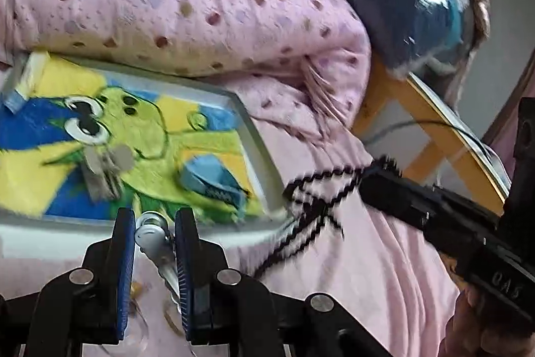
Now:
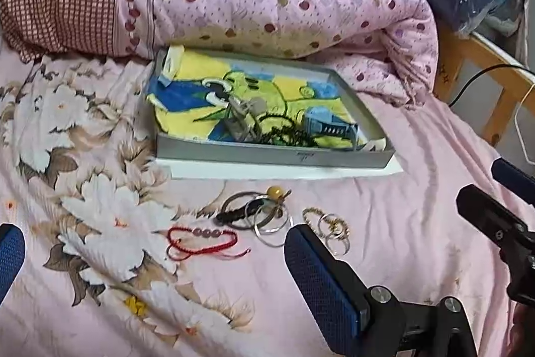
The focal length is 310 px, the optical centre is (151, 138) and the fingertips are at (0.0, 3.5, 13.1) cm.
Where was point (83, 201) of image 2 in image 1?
out of view
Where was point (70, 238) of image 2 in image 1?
out of view
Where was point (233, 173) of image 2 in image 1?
[77, 251]
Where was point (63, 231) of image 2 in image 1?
out of view
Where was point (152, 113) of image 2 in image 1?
out of view
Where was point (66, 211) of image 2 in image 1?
out of view
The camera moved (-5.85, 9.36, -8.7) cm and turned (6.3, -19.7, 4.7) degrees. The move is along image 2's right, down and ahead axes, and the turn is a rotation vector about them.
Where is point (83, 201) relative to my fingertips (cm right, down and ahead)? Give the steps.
Match in image 1: out of view, so can't triangulate
Depth ≈ 29.8 cm
Right of the camera ≈ -6.8 cm
Down from the camera ≈ 6.3 cm
From the fingertips = (right, down, depth) - fingertips = (-6.8, 6.3, 29.8) - (0.0, 3.5, 13.1) = (-6.8, 2.8, 16.7) cm
Between the fingers? no
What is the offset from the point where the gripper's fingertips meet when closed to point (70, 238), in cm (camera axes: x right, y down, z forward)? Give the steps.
Match in image 1: out of view, so can't triangulate
Depth ≈ 23.9 cm
Right of the camera ≈ -6.7 cm
Down from the camera ≈ 8.2 cm
From the fingertips = (right, down, depth) - fingertips = (-6.7, 8.2, 23.9) - (0.0, 3.5, 13.1) = (-6.7, 4.7, 10.8) cm
Between the fingers? no
